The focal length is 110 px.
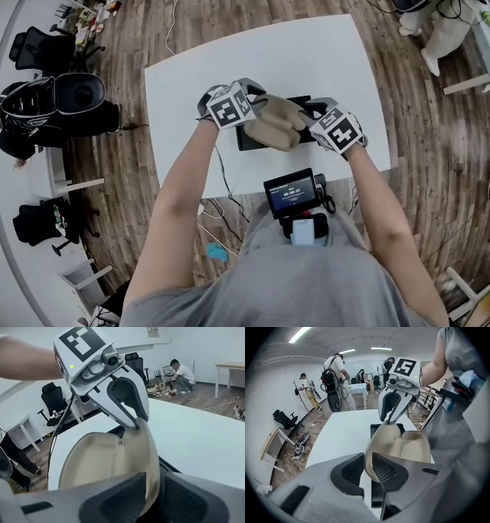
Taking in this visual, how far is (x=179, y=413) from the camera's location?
1.362 ft

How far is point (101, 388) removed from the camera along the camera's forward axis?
0.175 metres

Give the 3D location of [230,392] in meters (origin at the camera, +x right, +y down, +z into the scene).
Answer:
(2.487, -0.775, 1.667)

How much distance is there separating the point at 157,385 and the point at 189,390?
998mm

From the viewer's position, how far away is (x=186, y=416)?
15.13 inches

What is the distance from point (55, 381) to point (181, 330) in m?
3.776

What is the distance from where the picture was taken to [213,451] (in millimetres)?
222

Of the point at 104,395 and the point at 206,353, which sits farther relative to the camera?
the point at 206,353

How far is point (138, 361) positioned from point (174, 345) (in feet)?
5.677

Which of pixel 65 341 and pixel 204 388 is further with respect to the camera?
pixel 204 388

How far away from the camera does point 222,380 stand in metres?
1.942

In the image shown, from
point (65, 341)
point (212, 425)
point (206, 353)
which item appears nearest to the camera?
point (65, 341)

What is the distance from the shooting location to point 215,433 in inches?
10.37

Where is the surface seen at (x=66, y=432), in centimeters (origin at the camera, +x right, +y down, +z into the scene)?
(-31.1, 4.3, 60.9)

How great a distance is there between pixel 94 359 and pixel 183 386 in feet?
9.659

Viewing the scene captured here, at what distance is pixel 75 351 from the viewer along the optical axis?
138 mm

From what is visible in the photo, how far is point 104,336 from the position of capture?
0.478 ft

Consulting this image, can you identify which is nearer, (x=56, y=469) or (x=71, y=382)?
(x=71, y=382)

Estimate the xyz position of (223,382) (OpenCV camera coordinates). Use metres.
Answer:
(2.613, -1.137, 1.947)

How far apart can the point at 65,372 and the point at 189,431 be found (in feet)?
1.196

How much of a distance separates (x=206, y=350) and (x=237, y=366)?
1.517m

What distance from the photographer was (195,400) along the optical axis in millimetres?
1921

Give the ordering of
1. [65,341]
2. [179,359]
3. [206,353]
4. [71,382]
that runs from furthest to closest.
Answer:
[179,359]
[206,353]
[71,382]
[65,341]
